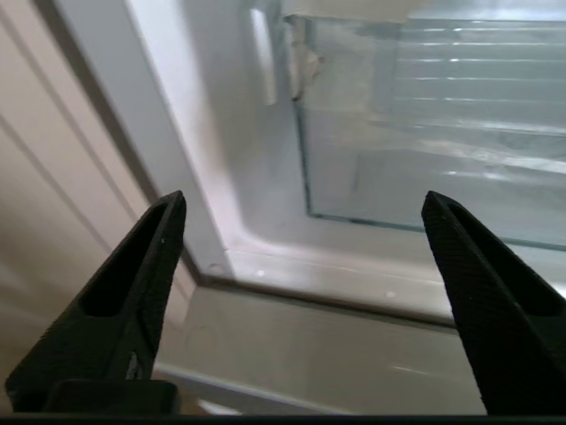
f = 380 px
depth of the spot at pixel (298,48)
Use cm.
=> 17.3cm
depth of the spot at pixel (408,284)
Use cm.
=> 23.1cm
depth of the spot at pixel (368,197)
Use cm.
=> 22.7cm
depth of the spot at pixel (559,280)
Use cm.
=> 20.9cm
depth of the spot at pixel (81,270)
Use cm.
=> 39.0cm
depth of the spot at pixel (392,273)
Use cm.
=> 22.8cm
